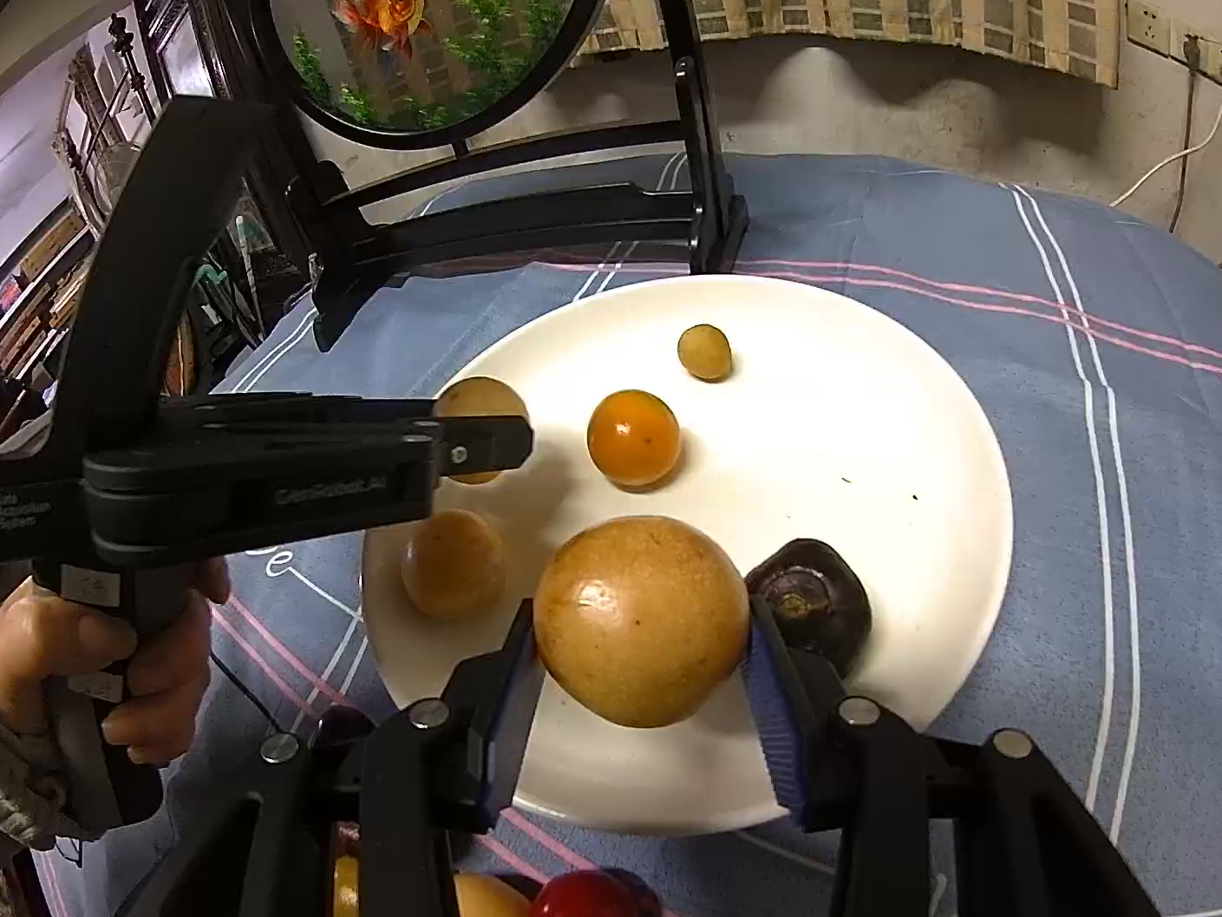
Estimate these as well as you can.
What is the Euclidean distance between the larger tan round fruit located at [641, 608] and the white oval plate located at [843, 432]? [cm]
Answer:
~15.6 cm
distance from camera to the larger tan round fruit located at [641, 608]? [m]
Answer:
About 0.096 m from the camera.
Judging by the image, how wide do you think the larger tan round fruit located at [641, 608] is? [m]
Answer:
It's about 0.042 m across.
